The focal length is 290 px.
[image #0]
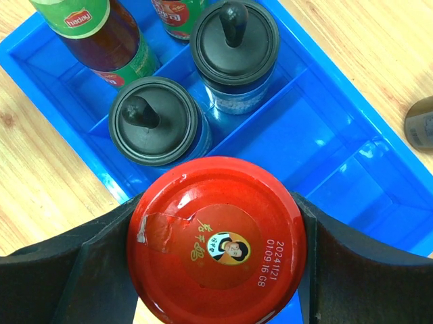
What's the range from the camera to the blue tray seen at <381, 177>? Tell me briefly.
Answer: That's 10.8 inches.
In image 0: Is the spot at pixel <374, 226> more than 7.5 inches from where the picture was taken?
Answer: yes
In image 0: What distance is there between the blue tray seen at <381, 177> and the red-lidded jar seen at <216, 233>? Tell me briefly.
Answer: The distance is about 9.3 inches.
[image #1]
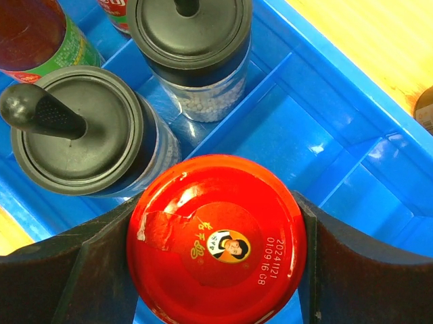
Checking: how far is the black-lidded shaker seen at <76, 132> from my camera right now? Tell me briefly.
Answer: 5.0 inches or so.
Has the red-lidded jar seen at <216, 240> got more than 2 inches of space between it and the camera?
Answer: yes
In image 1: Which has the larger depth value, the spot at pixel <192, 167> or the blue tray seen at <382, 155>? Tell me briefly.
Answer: The farther one is the blue tray seen at <382, 155>.
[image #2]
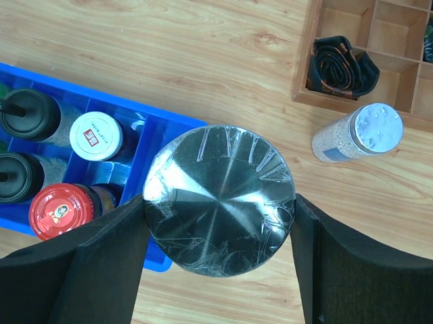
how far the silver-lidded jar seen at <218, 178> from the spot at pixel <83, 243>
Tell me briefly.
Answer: Approximately 2.4 inches.
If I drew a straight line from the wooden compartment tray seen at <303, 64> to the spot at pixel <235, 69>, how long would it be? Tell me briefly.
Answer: That's roughly 4.3 inches.
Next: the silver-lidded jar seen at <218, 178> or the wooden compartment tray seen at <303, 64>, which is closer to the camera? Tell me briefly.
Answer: The silver-lidded jar, it seems.
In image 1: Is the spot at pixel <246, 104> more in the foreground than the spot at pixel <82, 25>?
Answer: yes
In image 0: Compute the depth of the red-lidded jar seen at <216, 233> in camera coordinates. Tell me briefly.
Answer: About 4.0 inches.
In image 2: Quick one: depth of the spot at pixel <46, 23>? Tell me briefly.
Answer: It's roughly 18.9 inches from the lens.
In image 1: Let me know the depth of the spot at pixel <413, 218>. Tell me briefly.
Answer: It's about 9.1 inches away.
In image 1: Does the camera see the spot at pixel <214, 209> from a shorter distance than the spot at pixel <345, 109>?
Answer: yes
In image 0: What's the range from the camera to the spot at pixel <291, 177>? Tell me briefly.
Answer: About 11.9 inches from the camera.
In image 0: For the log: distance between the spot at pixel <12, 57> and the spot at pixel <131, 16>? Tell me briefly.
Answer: approx 4.1 inches
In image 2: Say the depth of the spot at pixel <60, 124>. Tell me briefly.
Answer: Roughly 14.8 inches.
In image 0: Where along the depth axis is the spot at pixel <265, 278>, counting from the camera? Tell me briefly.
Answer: Its depth is about 3.9 inches.
